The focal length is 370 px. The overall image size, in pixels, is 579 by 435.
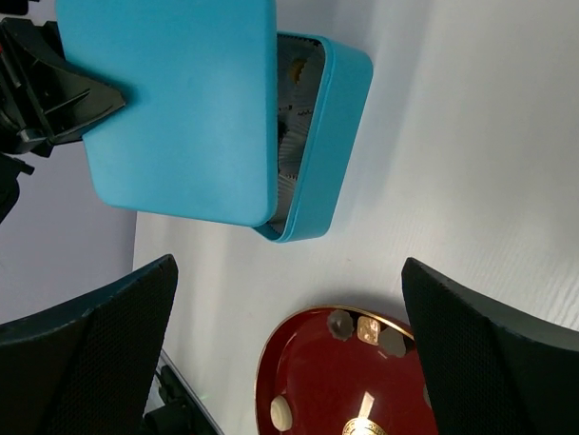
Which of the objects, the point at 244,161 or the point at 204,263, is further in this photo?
the point at 204,263

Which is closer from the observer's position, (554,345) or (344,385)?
(554,345)

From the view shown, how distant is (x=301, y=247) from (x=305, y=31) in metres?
0.223

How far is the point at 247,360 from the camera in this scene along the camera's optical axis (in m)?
0.495

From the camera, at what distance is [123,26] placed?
27.8 cm

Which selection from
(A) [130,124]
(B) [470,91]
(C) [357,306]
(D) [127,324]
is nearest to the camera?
(D) [127,324]

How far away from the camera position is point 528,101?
9.47 inches

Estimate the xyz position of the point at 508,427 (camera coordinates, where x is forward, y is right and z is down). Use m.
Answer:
(0.076, 0.046, 0.044)

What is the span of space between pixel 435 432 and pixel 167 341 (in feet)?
1.671

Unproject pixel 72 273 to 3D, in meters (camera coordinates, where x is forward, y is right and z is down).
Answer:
(0.733, -0.427, 0.111)

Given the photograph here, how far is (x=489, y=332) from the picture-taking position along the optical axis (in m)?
0.083

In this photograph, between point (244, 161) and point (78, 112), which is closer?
point (244, 161)

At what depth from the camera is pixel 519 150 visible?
0.246 metres

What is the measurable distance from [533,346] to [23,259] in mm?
792

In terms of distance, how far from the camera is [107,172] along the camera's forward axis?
33.2 cm

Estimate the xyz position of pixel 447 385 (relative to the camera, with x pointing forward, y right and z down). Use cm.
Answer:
(10.5, 4.5, 4.8)

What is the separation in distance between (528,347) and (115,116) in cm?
32.2

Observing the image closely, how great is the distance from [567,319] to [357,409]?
207 mm

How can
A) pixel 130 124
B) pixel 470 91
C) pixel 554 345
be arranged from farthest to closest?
pixel 130 124, pixel 470 91, pixel 554 345

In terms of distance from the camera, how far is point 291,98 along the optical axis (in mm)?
361

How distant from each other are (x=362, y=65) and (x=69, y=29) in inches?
9.23

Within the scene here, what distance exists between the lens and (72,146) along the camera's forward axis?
2.116 feet

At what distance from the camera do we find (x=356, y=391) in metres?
0.357
